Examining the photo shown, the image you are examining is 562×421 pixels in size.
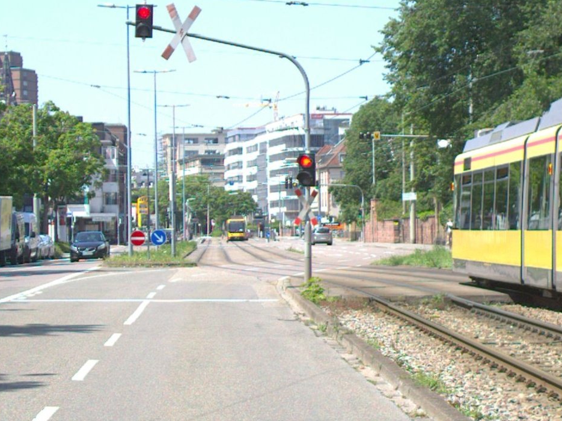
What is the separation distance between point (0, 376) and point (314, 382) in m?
3.14

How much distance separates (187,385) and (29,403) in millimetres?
2468

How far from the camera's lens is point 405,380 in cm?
1965

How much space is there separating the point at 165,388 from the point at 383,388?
2031mm

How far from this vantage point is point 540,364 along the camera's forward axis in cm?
2298

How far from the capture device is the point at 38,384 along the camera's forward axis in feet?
63.7

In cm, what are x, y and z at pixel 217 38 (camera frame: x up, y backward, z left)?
(378, -4553, 139)

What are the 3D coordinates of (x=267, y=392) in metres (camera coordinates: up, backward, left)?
(-1.63, -18.55, 0.12)

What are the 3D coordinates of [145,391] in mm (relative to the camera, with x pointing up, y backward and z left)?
(-1632, -18670, 1235)

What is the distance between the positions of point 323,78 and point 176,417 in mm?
30143

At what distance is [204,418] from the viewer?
15.9 m

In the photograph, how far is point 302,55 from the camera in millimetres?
45827

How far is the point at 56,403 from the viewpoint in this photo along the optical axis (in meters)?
17.3

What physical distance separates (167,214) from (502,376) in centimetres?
5711

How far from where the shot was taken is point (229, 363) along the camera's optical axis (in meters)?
22.6

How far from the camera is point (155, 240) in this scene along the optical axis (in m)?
77.7

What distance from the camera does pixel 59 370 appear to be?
21073 mm
